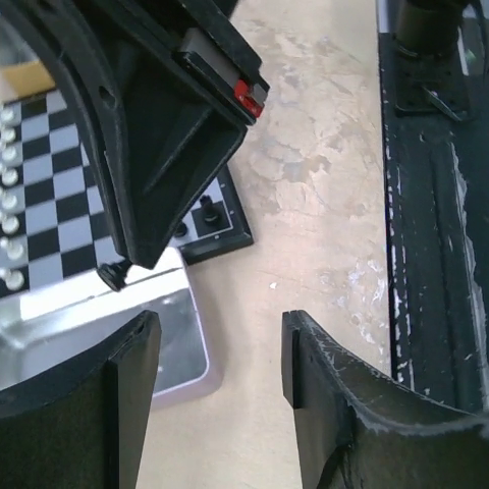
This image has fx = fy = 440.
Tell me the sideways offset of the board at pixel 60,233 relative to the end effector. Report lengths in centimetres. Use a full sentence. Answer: In the left-right direction, the board at pixel 60,233 is displaced from the claw by 17.2cm to the left.
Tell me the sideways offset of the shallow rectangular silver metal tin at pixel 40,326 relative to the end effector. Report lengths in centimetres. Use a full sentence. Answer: In the left-right direction, the shallow rectangular silver metal tin at pixel 40,326 is displaced from the claw by 17.7cm to the left.
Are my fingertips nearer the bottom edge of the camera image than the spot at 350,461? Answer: No.
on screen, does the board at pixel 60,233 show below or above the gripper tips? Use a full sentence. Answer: In the camera image, the board at pixel 60,233 is above the gripper tips.
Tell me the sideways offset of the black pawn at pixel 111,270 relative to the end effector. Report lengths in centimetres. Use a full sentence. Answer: In the left-right direction, the black pawn at pixel 111,270 is displaced from the claw by 5.5cm to the left.
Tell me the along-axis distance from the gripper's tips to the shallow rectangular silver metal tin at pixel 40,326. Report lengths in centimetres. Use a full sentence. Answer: For the fingertips to be even with the shallow rectangular silver metal tin at pixel 40,326, the arm must advance 12.8cm.
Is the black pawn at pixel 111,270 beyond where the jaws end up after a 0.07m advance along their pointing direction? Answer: No
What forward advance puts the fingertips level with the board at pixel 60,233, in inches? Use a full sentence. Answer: In the pointing direction, the distance still to close between the jaws and the board at pixel 60,233 is 8.3in.
